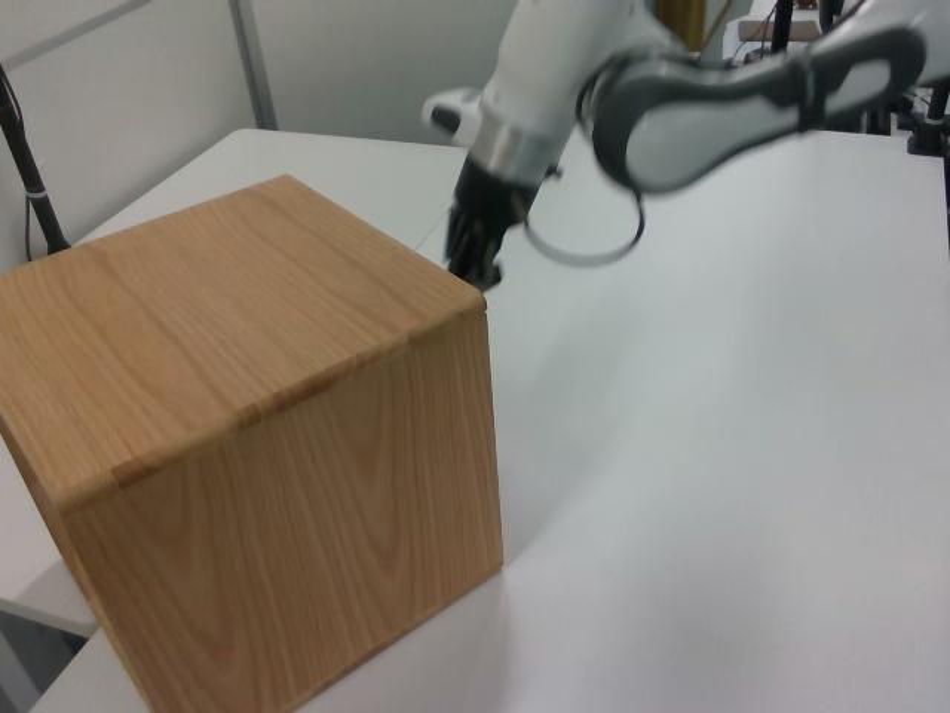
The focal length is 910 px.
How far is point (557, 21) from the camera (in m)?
0.72
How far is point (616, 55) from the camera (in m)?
0.75
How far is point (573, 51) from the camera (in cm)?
73.3
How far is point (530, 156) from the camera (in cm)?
79.0
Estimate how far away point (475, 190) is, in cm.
82.7
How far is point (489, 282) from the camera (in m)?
0.86
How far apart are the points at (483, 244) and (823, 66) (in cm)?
32.5
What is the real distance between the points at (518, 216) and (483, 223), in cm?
3.4
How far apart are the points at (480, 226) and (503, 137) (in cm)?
10.1
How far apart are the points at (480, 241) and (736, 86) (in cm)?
27.3
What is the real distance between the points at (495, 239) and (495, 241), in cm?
0.2
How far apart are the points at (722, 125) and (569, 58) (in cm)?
13.8
